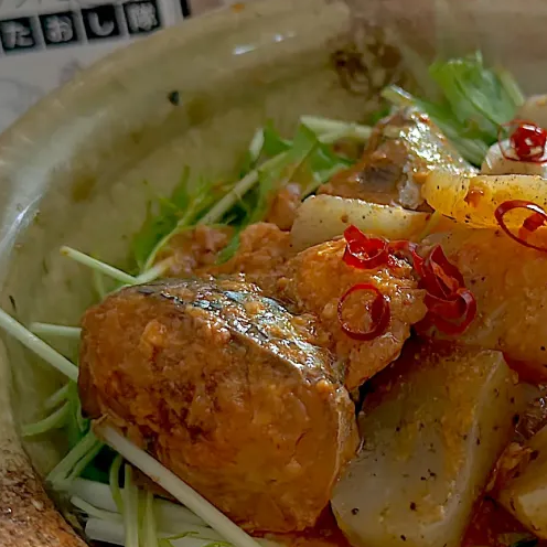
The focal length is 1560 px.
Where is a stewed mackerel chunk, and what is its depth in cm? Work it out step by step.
Location: (223, 395)
Edges: (102, 302), (333, 479)
Size in pixels = √((333 - 102)² + (479 - 302)²) = 291 px
Actual size ≈ 4.8 cm
Depth = focal length · actual size / size in pixels = 1560 · 4.8 / 291 = 25.7 cm
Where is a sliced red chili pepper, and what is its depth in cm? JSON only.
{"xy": [531, 226], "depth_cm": 26.3}
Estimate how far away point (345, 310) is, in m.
0.26
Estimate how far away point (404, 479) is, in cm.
25.8
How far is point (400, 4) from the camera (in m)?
0.35
